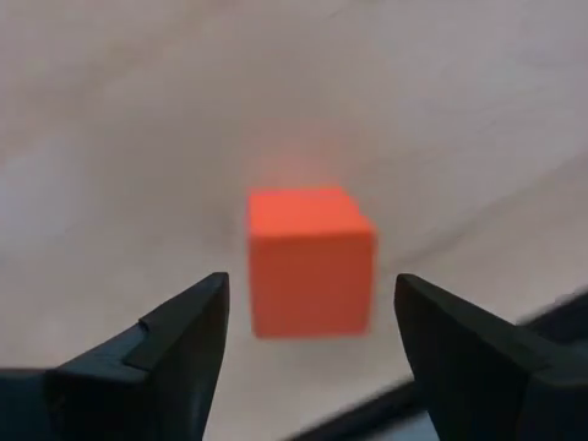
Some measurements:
checking depth order, point (319, 131) or the lone orange-red block seen at (308, 260) nearer the camera? Use a full sentence. Comparing point (319, 131) with the lone orange-red block seen at (308, 260), the nearer to the camera is the lone orange-red block seen at (308, 260).
What's the distance from my viewpoint to point (174, 277)? Measure in centimetres. Use a full sentence. The camera is separated from point (174, 277) by 12.9 centimeters.
Looking from the camera, how much further away is point (374, 343) than point (99, 131)? Measure in centimetres. Use a full sentence. Point (374, 343) is more remote from the camera than point (99, 131) by 4.0 centimeters.
